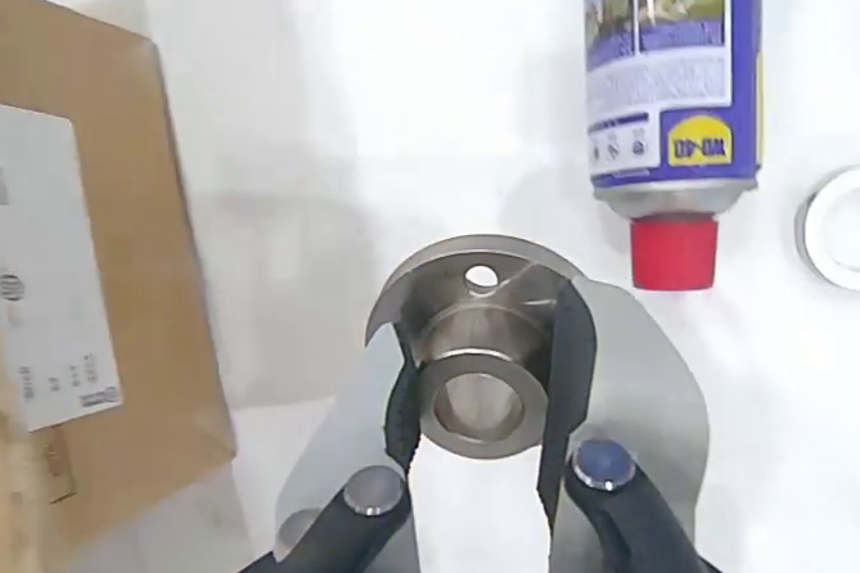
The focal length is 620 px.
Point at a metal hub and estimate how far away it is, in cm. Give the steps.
Location: (473, 301)
Opposite edges: (438, 445), (488, 235)
Size in the image = sqrt((488 - 438)**2 + (445 - 235)**2) = 216 px
True size ~ 4.8 cm
Depth = focal length * true size / size in the image = 620 * 4.8 / 216 = 13.8 cm
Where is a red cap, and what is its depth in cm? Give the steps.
Location: (672, 249)
Opposite edges: (631, 253), (715, 253)
Size in the image = 715 - 631 = 84 px
True size ~ 3.3 cm
Depth = focal length * true size / size in the image = 620 * 3.3 / 84 = 24.4 cm
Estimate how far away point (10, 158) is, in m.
0.250
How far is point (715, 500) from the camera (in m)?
0.301
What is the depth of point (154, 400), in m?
0.310
